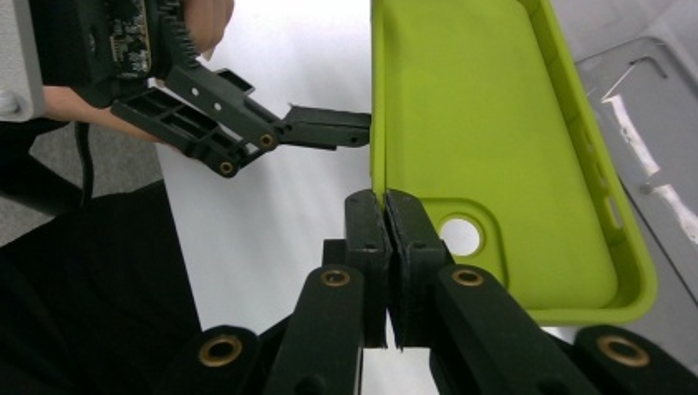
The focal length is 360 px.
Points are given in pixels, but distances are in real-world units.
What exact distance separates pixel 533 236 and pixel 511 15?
14.4 centimetres

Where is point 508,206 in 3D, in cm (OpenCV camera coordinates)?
(7.2, 0.4, 16.3)

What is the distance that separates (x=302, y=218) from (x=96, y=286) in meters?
0.232

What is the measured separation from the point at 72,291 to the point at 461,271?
15.73 inches

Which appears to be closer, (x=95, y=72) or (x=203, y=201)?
(x=95, y=72)

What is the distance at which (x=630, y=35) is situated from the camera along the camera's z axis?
292mm

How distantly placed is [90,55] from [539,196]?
0.623 ft

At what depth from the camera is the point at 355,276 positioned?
7.4cm

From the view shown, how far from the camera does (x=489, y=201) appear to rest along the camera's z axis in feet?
0.537

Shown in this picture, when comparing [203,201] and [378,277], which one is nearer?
[378,277]

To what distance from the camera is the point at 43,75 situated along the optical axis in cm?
11.9

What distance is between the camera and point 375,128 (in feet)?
0.458

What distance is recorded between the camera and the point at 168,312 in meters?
0.340

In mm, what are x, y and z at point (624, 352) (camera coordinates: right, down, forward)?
(42, 24, 55)

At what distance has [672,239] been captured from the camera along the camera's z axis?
0.249 metres

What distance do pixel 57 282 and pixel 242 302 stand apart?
0.730ft

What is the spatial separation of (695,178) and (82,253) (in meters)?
0.535

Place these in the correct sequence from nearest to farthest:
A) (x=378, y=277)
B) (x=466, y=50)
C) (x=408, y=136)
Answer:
(x=378, y=277), (x=408, y=136), (x=466, y=50)

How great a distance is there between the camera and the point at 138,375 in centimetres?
32.4

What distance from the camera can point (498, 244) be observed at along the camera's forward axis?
15.4 centimetres

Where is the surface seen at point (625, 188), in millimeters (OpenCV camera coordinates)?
(202, -7, 261)

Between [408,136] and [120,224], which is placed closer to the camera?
[408,136]

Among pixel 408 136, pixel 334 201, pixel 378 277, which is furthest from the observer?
pixel 334 201
